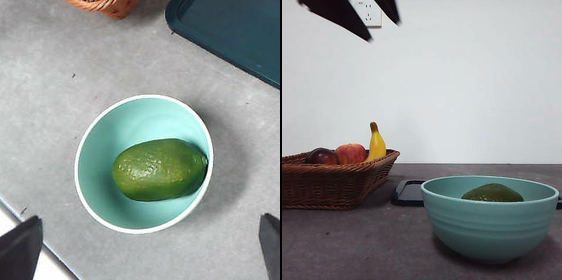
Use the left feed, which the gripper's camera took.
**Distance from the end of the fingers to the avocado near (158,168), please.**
About 7.4 in.

